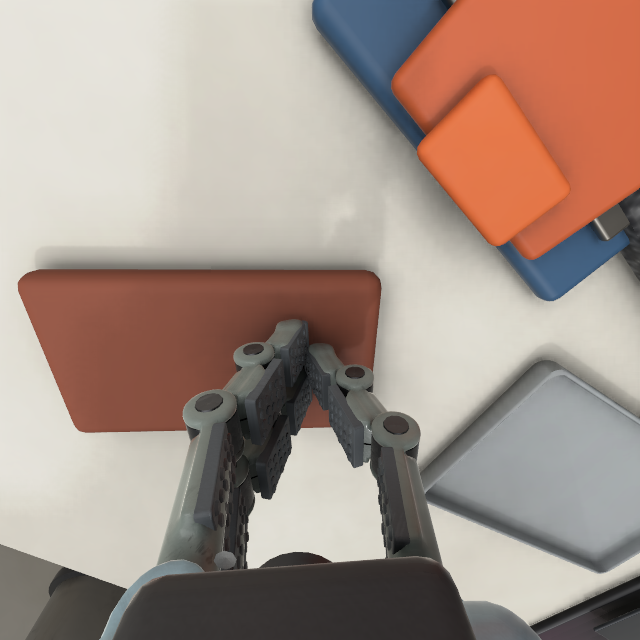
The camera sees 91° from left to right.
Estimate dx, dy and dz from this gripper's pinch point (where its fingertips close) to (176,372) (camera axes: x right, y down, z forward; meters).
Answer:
(-0.063, 0.003, 0.007)

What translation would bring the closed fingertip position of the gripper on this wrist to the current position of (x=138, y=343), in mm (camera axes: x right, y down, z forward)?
(-77, -12, -1)

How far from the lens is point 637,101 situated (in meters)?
0.098

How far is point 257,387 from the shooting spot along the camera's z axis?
0.318ft

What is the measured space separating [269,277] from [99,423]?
0.392ft

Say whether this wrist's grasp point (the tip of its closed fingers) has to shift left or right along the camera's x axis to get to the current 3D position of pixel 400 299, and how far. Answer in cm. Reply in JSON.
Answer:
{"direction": "right", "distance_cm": 4.7}

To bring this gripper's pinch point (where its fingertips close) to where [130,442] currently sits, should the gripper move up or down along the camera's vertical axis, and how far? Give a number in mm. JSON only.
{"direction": "down", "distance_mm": 53}

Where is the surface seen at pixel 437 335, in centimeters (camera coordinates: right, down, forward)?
(6.4, 0.8, 16.9)

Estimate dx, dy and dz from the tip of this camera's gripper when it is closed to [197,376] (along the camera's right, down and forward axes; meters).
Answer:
(-0.054, 0.005, 0.008)

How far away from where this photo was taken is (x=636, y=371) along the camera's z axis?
0.186 m

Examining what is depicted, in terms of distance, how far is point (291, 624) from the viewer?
0.087 ft

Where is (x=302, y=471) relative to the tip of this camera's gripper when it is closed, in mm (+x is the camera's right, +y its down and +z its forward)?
(-6, 79, 65)

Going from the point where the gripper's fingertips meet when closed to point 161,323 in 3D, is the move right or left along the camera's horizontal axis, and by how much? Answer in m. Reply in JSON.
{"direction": "left", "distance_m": 0.065}

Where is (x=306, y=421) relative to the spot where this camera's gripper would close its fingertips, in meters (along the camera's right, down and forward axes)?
(-0.001, 0.032, 0.023)

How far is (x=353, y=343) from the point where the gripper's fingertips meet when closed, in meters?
0.025

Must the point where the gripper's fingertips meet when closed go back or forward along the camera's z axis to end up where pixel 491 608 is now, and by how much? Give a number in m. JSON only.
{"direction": "back", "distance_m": 0.099}

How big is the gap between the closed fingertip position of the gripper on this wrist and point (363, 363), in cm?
2.9

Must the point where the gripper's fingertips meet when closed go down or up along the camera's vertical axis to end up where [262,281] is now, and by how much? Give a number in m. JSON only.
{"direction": "up", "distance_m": 0.039}

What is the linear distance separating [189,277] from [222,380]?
52 millimetres

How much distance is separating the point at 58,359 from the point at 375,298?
0.149 meters
